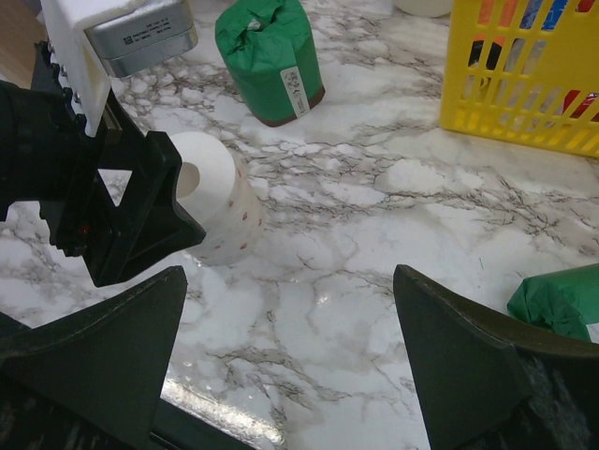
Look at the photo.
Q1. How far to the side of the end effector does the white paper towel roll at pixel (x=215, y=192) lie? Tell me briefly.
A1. 7.1 cm left, approximately.

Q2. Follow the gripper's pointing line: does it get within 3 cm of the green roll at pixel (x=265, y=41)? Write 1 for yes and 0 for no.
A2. 0

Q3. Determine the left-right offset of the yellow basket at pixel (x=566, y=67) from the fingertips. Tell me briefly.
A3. About 22.5 cm right.

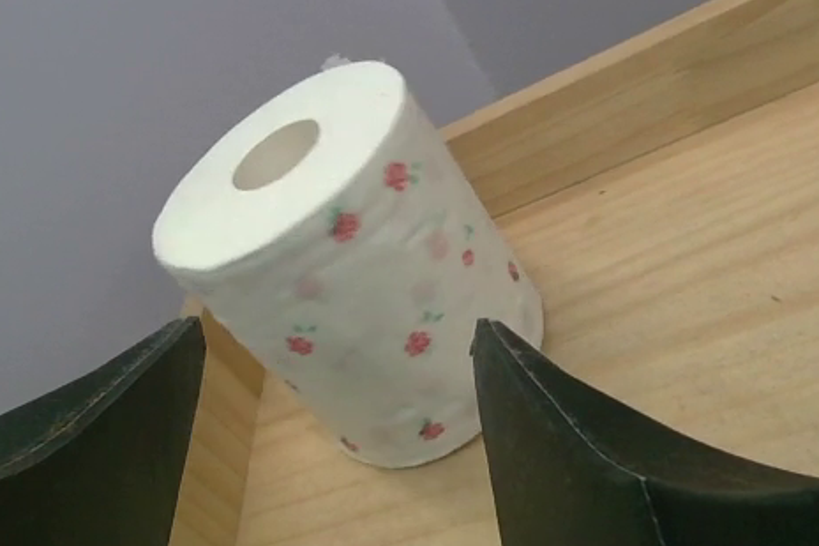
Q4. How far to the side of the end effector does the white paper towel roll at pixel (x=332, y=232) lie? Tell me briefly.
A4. 0.4 cm left, approximately.

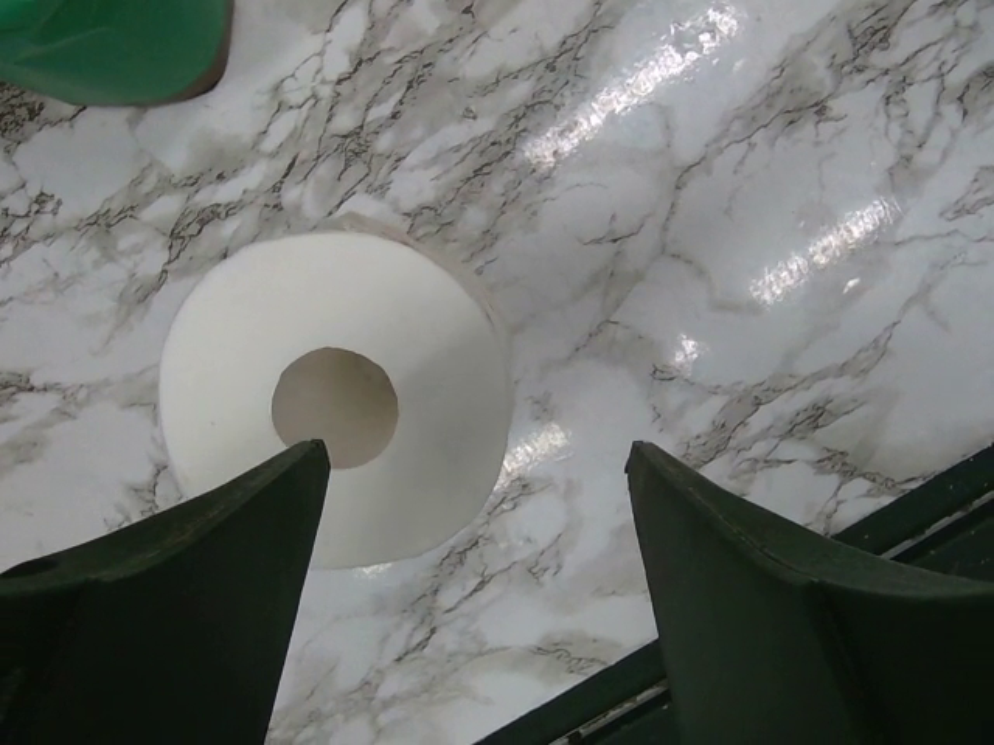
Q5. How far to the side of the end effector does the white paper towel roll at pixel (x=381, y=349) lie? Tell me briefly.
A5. 2.9 cm left, approximately.

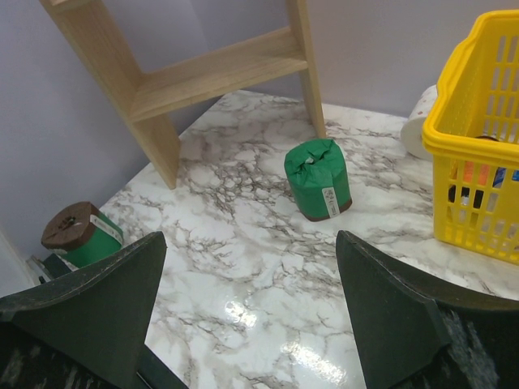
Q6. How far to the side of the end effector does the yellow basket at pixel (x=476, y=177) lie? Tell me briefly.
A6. 26.0 cm right, approximately.

